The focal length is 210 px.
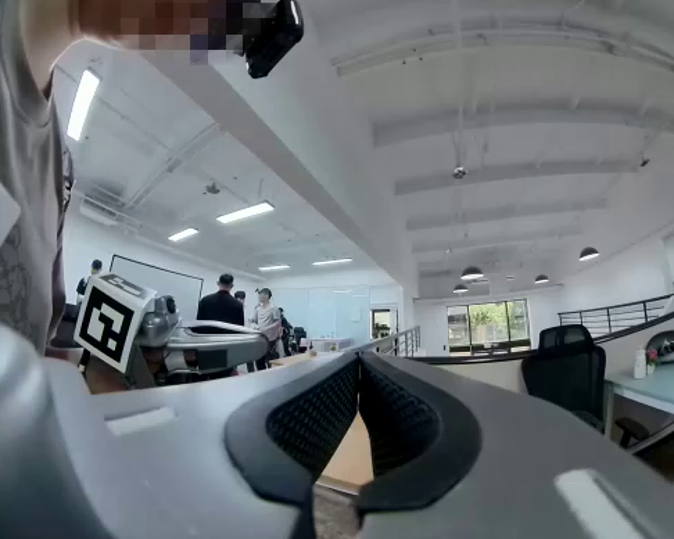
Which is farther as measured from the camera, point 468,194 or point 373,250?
point 468,194

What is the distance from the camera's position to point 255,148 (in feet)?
3.50

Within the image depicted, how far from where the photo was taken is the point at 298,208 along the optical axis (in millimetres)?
4445

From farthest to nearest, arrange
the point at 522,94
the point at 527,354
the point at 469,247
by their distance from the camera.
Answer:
the point at 469,247
the point at 522,94
the point at 527,354

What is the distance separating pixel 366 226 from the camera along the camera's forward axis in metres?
2.22

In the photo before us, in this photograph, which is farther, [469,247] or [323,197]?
[469,247]

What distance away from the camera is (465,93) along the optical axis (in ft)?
5.33

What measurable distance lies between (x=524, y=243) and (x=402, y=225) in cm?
365.9

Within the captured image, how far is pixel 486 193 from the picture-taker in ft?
11.06

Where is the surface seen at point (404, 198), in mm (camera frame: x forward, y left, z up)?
(3873, -1313, 1396)

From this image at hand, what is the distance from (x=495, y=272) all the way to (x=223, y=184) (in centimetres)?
743.9

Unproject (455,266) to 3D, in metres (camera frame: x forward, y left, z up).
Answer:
(6.060, -3.744, 0.048)

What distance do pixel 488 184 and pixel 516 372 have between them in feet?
11.68

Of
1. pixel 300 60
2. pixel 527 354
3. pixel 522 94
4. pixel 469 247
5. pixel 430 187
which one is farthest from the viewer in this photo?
pixel 469 247

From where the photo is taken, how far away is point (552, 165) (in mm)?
2296

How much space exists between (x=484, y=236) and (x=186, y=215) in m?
7.66

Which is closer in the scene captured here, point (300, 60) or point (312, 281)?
point (300, 60)

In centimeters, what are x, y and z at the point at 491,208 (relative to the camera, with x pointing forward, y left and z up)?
(387.3, -345.6, 134.4)

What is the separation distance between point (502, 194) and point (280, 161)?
4.34 m

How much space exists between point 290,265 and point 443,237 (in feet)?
15.68

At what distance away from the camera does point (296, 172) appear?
4.142 feet

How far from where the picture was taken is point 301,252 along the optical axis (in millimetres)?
6903

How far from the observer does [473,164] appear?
2.73 meters
